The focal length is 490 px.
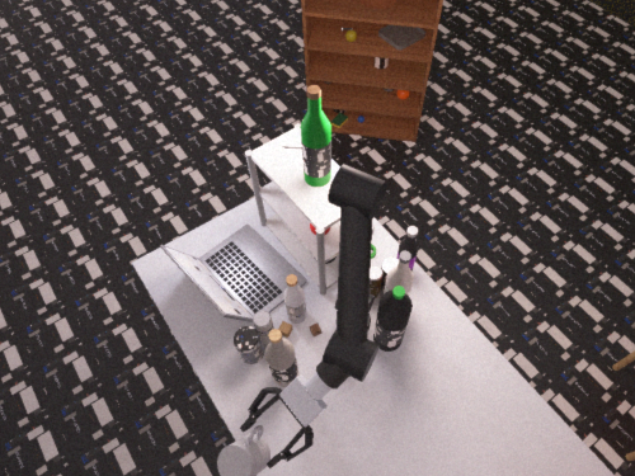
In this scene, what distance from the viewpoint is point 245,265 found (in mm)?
1613

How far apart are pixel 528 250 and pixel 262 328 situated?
5.485 ft

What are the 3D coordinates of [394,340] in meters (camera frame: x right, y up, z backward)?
(0.218, -0.292, -1.378)

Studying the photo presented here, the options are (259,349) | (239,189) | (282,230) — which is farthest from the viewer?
(239,189)

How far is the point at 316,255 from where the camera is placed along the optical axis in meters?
1.424

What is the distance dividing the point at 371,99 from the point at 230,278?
1.650 metres

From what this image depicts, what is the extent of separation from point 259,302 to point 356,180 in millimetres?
760

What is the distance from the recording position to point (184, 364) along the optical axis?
2.204 metres

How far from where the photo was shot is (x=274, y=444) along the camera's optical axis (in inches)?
51.91

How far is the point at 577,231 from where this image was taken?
8.288ft

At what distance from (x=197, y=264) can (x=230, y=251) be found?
127mm

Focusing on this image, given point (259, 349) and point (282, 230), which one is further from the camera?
point (282, 230)

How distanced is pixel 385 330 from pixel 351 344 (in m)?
0.426

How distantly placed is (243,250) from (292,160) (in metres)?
0.400

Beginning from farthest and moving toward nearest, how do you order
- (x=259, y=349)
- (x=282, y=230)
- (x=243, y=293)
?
(x=282, y=230) → (x=243, y=293) → (x=259, y=349)

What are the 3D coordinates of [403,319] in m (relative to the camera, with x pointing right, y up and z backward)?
(0.222, -0.211, -1.258)

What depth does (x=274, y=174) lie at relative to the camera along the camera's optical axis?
1.375 m

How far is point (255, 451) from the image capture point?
1.010m

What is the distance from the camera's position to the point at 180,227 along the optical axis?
2613 mm

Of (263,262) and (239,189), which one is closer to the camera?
(263,262)

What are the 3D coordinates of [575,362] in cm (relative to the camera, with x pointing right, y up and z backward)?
(116.6, -56.2, -214.3)

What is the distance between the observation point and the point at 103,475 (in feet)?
6.457
